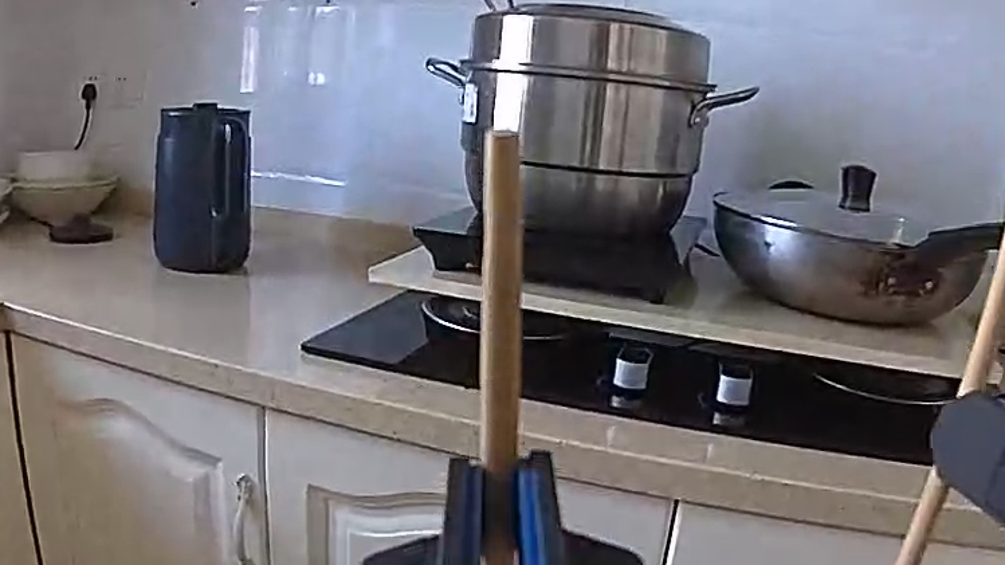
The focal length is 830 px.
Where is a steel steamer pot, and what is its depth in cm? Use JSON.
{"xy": [604, 91], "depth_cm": 83.5}
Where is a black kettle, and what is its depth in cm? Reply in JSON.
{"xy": [201, 153], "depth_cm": 108.6}
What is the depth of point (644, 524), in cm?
68.4
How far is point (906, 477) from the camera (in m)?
0.63
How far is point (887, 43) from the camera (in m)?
1.05
